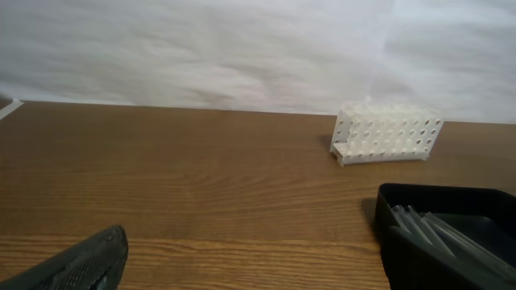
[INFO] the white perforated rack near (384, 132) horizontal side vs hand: right
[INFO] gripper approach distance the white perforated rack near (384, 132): 13.4 in
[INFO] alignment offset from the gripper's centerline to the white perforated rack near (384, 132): 8.4 in right, then 3.9 in down
